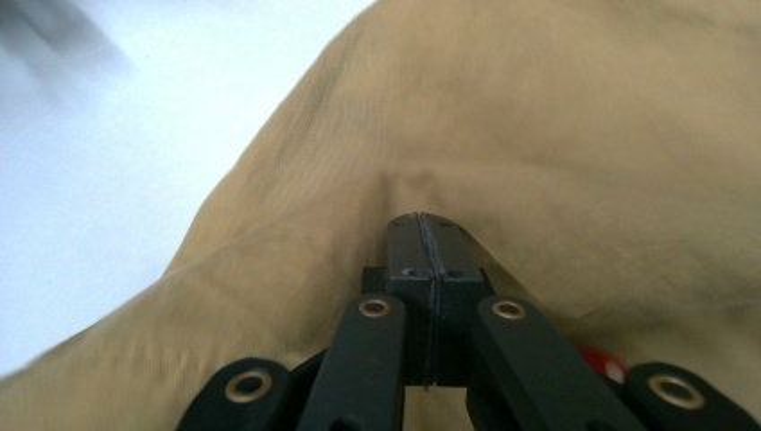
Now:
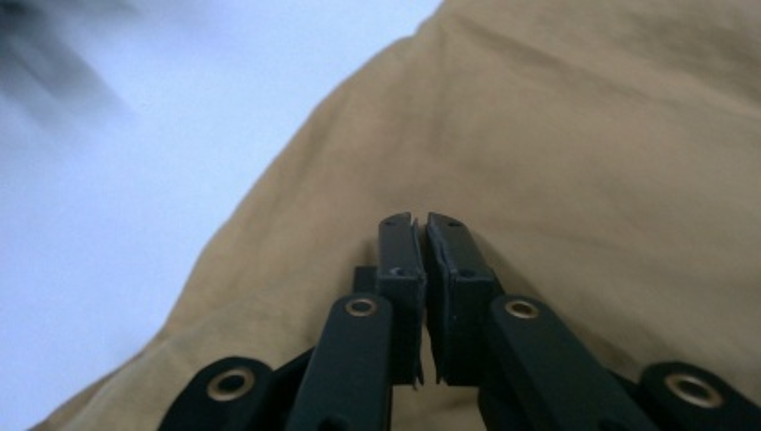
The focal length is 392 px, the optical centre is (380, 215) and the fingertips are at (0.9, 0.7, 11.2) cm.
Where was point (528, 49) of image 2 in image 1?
out of view
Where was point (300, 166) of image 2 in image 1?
[309, 111]
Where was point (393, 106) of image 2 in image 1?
[411, 42]
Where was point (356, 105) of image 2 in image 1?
[370, 42]
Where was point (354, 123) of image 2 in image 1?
[368, 62]
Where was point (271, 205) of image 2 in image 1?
[277, 154]
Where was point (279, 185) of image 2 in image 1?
[285, 133]
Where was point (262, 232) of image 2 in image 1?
[267, 178]
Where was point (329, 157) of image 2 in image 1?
[340, 100]
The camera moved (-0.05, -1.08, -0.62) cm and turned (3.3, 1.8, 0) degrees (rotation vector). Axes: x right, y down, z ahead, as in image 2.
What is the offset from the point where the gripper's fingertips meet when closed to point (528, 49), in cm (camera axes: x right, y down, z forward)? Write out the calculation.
Same point in image 1: out of view, so can't triangulate
Depth by eye ≈ 15.5 cm
Right of the camera = (x − centre x) × depth ÷ focal length = (528 − 380) × 15.5 ÷ 392 = 5.9 cm
Down from the camera = (y − centre y) × depth ÷ focal length = (49 − 215) × 15.5 ÷ 392 = -6.6 cm
From the fingertips = (right, down, depth) − fingertips = (5.9, -6.6, 15.5) − (0.9, 0.7, 11.2) = (5.0, -7.3, 4.3) cm
Would the fingertips close on that exact spot? no
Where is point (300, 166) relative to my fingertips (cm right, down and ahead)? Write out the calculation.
Same point in image 1: (309, 111)
Lens distortion: small
Without the rotation = (309, 111) rotated by (-3.3, -1.8, 0) degrees = (297, 134)
Shift in y = 134 − 166 = -32 px
Pixels from centre = 134 − 215 = -81 px
Depth = (focal length × move down − pixels from centre × move ahead) ÷ shift = (392 × (-1.08) − (-81) × (-0.62)) ÷ (-32) = (-423.36 − 50.22) ÷ (-32) = -473.58 ÷ (-32) = 14.8 cm
Right of the camera = (x − centre x) × depth ÷ focal length = (300 − 380) × 14.8 ÷ 392 = -3.0 cm
Down from the camera = (y − centre y) × depth ÷ focal length = (166 − 215) × 14.8 ÷ 392 = -1.9 cm
From the fingertips = (right, down, depth) − fingertips = (-3.0, -1.9, 14.8) − (0.9, 0.7, 11.2) = (-3.9, -2.6, 3.6) cm
Would the fingertips close on that exact spot? no
